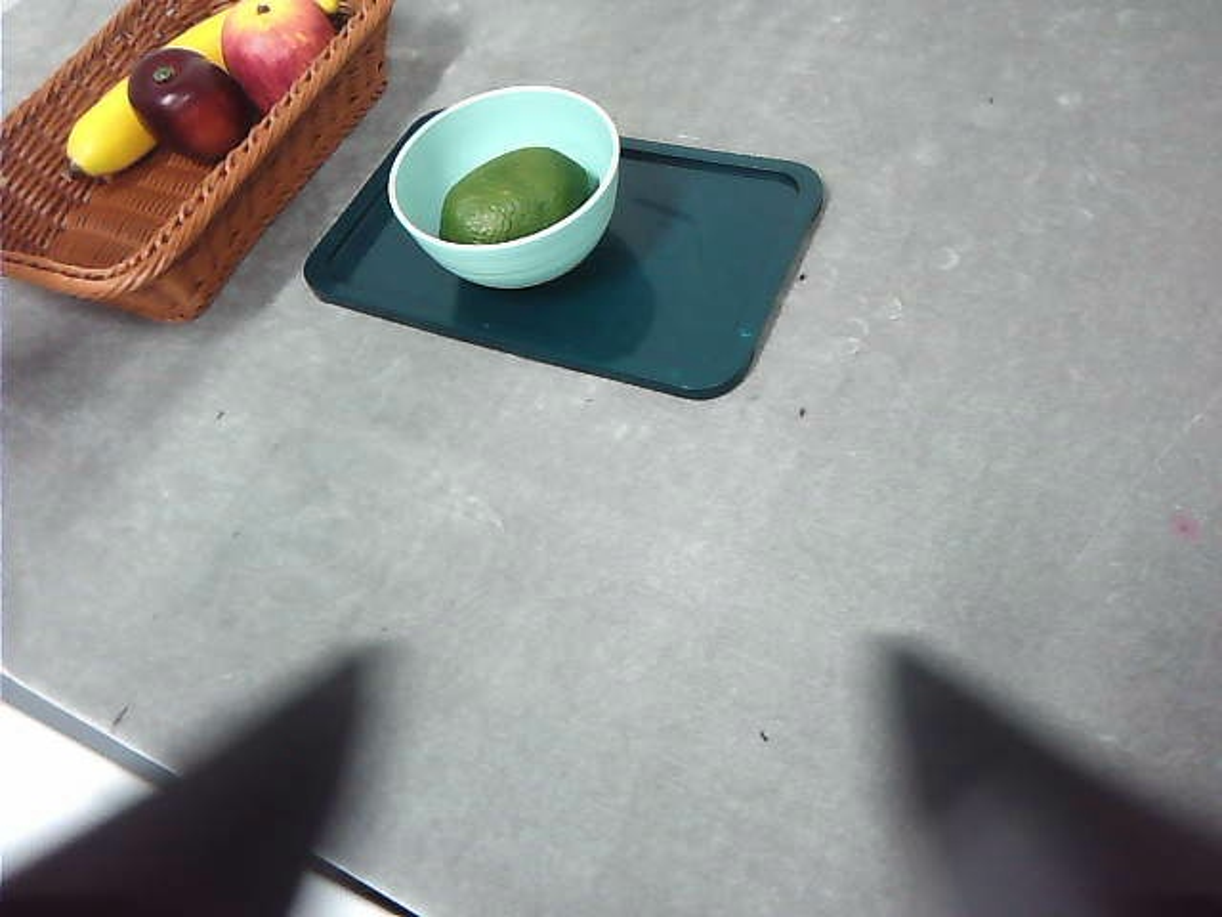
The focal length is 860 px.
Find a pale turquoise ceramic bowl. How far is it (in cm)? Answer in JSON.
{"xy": [503, 260], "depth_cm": 41.2}
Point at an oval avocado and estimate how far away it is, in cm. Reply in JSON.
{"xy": [512, 195], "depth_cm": 43.7}
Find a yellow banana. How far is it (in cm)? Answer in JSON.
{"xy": [119, 117], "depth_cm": 52.6}
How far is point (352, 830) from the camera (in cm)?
33.3
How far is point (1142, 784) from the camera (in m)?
0.298
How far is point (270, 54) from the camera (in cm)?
51.6
